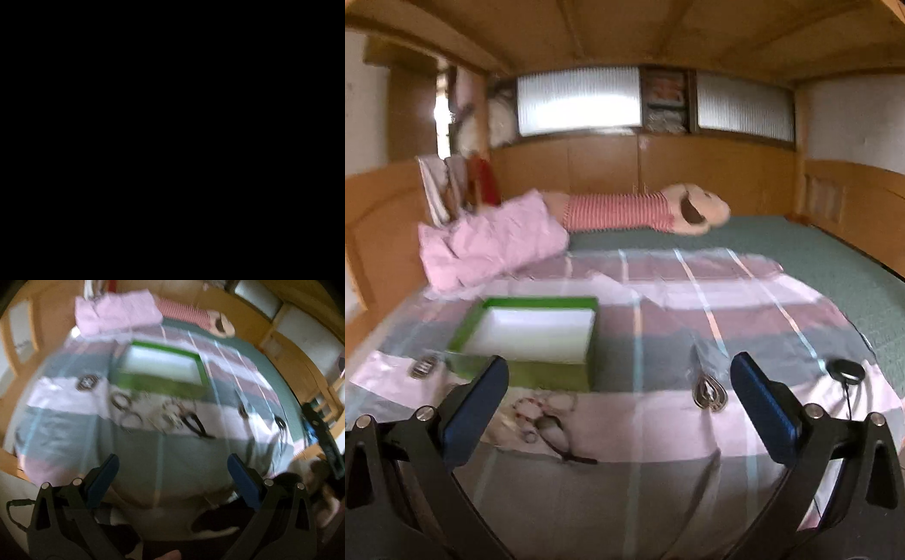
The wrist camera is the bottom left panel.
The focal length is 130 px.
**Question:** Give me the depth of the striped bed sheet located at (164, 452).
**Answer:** 31.9 centimeters.

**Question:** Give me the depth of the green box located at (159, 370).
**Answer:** 47.5 centimeters.

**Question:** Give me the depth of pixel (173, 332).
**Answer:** 73.7 centimeters.

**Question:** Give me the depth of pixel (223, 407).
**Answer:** 47.4 centimeters.

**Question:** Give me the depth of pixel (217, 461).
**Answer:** 34.5 centimeters.

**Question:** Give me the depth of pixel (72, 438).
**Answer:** 25.8 centimeters.

